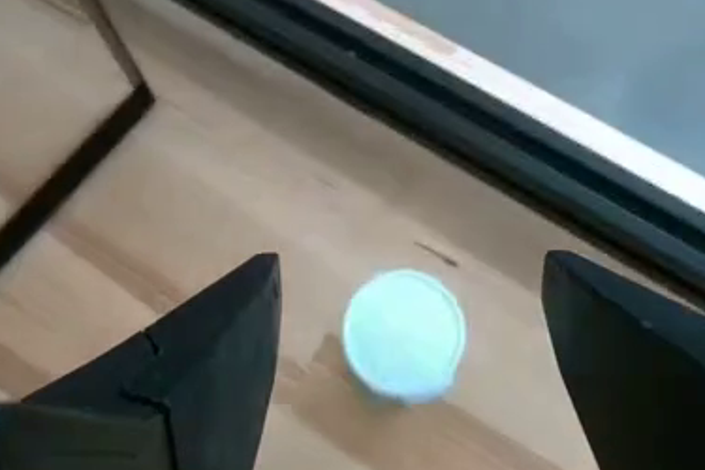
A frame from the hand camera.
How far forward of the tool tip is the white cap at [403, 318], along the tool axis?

1.4 cm

